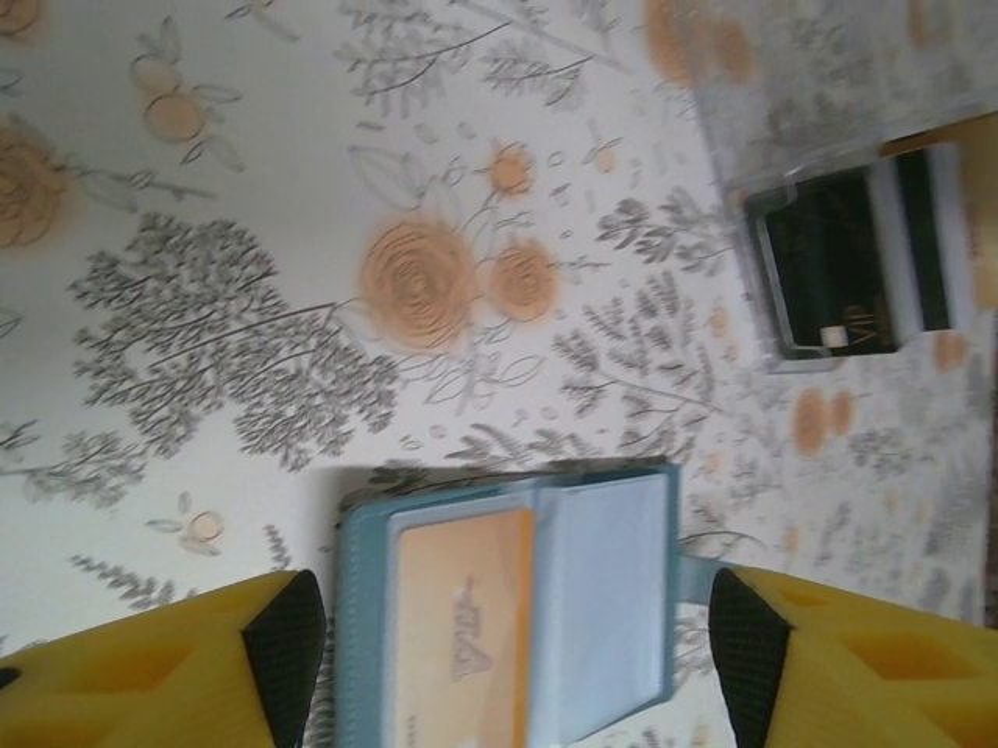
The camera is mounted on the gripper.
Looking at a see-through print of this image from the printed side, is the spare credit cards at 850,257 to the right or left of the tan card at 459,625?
Right.

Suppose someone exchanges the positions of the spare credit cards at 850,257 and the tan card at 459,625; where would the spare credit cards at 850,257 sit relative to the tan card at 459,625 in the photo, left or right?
Left.

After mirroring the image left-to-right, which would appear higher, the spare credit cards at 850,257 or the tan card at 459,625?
The spare credit cards.

